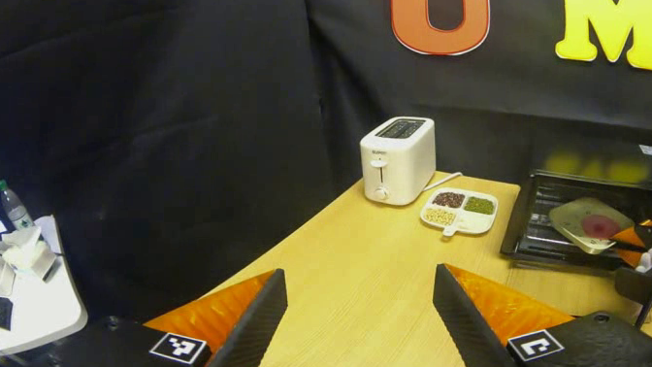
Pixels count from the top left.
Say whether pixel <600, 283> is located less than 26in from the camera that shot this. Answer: yes
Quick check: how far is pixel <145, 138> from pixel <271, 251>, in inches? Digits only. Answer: 16.6
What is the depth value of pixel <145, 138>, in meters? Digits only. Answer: 0.643
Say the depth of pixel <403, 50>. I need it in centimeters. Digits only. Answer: 74.7
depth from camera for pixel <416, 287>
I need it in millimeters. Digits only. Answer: 457
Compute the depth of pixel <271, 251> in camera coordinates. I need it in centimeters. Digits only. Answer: 57.5
